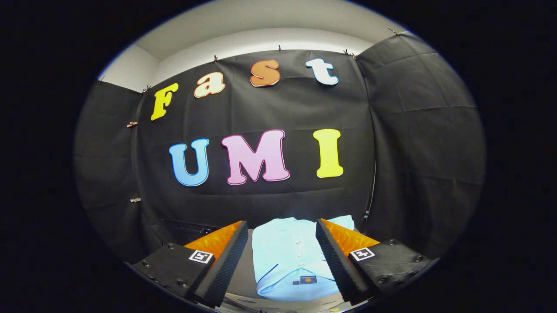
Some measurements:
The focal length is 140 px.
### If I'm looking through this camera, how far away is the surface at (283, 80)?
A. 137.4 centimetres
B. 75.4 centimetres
B

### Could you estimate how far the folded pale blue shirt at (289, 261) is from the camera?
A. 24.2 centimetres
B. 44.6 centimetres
A

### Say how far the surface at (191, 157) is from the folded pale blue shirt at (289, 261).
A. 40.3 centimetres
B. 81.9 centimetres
B

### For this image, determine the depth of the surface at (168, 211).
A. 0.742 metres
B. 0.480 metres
A

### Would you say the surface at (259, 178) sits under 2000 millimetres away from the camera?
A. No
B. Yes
B

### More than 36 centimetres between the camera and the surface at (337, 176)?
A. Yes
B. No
A

